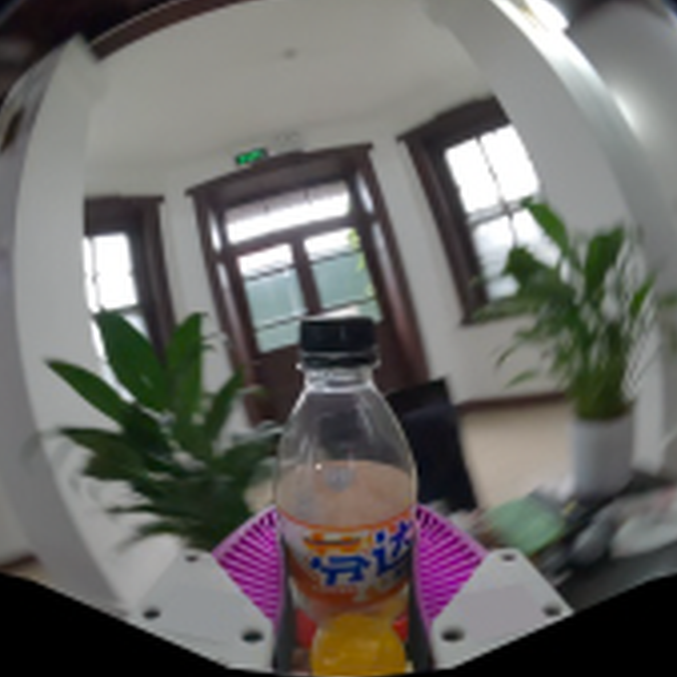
More than 500 centimeters between the camera and pixel 314,198? Write 1 for yes and 0 for no. 0
how about pixel 190,282, is it farther than 230 centimeters from the camera
Write 1 for yes and 0 for no. 1
Could you estimate how far pixel 422,82 is from the camera? [centimetres] Tell me briefly. I'd say 237 centimeters.
How far off is pixel 138,546 from whoever took this picture? [centimetres] Tell me briefly. Around 93 centimeters.
At what distance from the camera does pixel 382,130 appear? [centimetres] Tell me briefly. Roughly 304 centimeters from the viewpoint.
